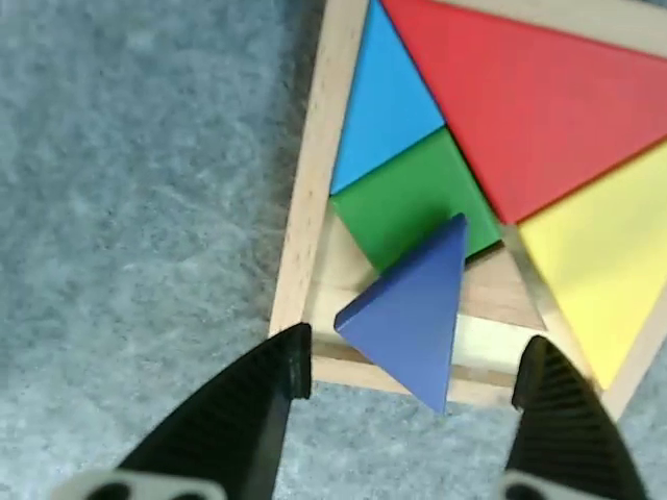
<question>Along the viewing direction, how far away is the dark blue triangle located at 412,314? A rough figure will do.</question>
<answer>~12 cm</answer>
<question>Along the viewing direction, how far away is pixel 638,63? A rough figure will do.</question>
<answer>~11 cm</answer>
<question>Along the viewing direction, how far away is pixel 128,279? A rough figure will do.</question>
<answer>~14 cm</answer>
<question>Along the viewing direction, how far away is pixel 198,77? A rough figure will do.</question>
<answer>~12 cm</answer>
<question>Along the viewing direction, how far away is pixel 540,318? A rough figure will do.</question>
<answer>~14 cm</answer>
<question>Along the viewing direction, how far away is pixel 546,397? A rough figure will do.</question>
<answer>~9 cm</answer>
